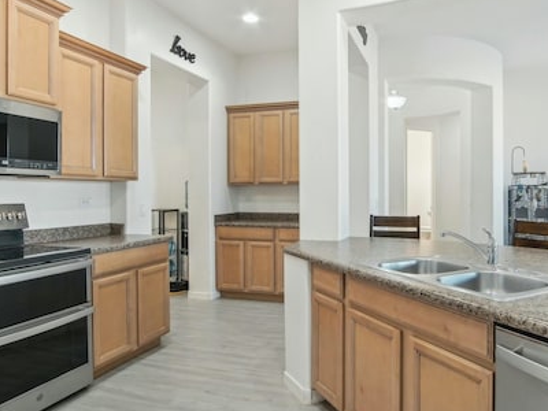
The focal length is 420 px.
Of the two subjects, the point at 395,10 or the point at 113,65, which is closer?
the point at 395,10

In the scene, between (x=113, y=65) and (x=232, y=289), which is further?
(x=232, y=289)

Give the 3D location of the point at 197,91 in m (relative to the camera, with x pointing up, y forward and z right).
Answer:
(1.37, 5.16, -0.89)

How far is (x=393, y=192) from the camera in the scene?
21.6ft

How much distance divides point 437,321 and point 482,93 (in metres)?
4.29

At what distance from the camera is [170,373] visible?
3133 mm

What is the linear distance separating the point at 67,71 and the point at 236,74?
283 cm

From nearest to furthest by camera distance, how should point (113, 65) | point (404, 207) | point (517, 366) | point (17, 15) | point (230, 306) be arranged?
point (517, 366) → point (17, 15) → point (113, 65) → point (230, 306) → point (404, 207)

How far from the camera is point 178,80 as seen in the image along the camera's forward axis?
618 cm

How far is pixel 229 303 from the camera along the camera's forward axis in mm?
5040

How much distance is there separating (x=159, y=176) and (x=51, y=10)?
3.86m

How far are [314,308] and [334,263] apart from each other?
500 millimetres

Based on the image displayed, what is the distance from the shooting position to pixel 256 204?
564 centimetres

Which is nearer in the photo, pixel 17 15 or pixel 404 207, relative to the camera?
pixel 17 15

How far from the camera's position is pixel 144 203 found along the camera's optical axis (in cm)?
405

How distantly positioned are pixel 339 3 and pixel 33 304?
263 centimetres

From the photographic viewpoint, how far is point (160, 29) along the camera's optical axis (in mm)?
4225

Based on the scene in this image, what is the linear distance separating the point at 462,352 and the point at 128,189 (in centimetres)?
315

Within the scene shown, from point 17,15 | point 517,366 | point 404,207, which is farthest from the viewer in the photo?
point 404,207

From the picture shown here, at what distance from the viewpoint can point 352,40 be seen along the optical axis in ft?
10.8

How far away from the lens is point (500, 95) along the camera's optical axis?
485 centimetres

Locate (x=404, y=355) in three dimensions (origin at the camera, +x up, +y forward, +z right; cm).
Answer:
(-62, 172, 54)

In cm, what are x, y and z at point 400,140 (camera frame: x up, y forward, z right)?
(109, 683, 212)
